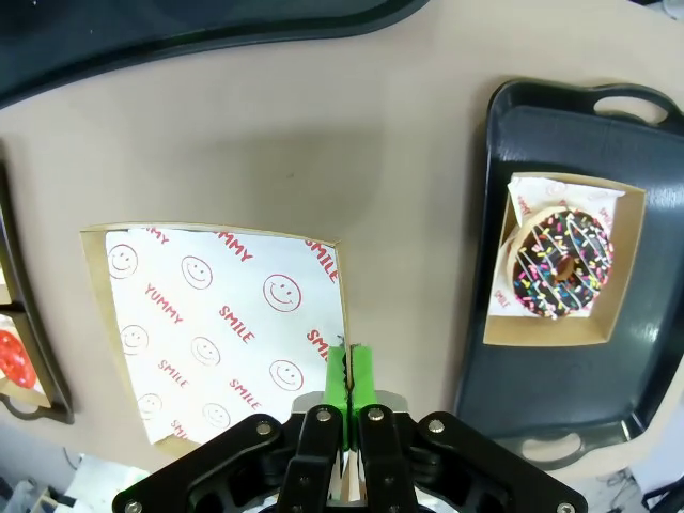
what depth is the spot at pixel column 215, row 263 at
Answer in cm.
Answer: 14.2 centimeters
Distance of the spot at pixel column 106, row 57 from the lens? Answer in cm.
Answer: 25.9 centimeters
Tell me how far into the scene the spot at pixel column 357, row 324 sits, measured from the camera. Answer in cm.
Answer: 34.4 centimeters
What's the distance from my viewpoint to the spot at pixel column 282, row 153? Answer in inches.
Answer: 11.4 inches
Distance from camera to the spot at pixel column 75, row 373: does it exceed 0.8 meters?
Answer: No
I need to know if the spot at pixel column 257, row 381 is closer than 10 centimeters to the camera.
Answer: No
